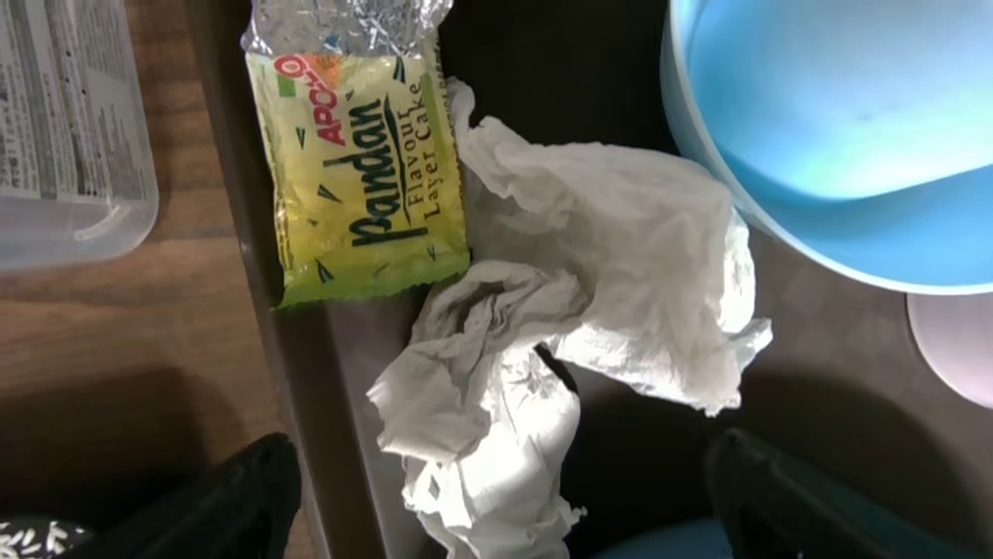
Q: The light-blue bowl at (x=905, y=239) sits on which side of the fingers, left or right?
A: right
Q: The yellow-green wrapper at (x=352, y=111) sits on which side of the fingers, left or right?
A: left
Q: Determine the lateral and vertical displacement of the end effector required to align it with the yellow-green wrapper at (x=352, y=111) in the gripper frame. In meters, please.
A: left by 0.040 meters, up by 0.053 meters
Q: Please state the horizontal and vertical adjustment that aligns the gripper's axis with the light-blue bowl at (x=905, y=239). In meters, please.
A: right by 0.097 meters, up by 0.029 meters
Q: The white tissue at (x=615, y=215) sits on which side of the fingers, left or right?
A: right
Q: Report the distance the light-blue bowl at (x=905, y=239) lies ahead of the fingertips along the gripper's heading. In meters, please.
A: 0.040 meters
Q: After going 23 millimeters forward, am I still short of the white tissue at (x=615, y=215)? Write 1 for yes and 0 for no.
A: 1
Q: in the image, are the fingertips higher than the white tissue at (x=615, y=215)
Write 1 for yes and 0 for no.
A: 0
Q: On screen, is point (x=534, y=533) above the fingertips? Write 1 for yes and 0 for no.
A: 0
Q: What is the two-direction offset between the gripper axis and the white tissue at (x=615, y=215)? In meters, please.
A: right by 0.027 meters, up by 0.035 meters
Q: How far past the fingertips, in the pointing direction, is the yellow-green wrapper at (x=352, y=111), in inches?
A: 3.0 inches
